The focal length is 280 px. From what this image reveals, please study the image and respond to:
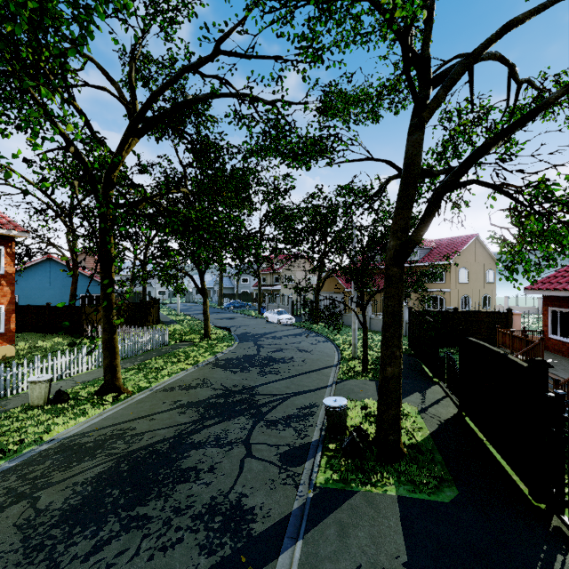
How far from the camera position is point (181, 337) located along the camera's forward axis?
2155 cm

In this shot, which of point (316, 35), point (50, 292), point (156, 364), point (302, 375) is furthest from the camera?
point (50, 292)

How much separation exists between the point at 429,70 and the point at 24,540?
13.0 metres

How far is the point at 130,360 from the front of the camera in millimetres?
15164

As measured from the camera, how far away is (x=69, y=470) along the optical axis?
6.38 metres

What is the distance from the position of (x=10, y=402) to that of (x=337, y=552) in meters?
11.6

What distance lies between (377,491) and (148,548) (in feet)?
13.6

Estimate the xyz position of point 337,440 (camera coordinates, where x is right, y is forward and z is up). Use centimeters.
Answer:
(142, 762, -418)

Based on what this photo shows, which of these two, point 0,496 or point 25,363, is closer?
point 0,496

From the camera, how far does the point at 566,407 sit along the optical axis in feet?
27.3

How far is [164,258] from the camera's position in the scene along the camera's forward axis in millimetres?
7016

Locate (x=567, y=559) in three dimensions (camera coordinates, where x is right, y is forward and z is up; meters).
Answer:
(4.17, 4.19, -4.05)

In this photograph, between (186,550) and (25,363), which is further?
(25,363)

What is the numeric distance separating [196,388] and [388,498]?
8.11 meters

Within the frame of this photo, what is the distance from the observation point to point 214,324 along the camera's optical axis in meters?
29.6

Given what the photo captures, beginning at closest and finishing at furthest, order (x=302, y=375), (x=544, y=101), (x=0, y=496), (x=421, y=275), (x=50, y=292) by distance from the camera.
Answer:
(x=544, y=101), (x=0, y=496), (x=421, y=275), (x=302, y=375), (x=50, y=292)

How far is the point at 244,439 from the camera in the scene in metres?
7.66

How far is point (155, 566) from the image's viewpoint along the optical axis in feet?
13.8

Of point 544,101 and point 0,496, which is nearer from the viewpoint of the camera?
point 544,101

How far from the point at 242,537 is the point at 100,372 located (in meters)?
11.4

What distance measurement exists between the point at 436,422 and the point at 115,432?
30.3 ft

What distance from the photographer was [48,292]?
1166 inches

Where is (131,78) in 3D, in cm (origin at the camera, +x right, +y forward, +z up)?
(-543, 1008, 729)
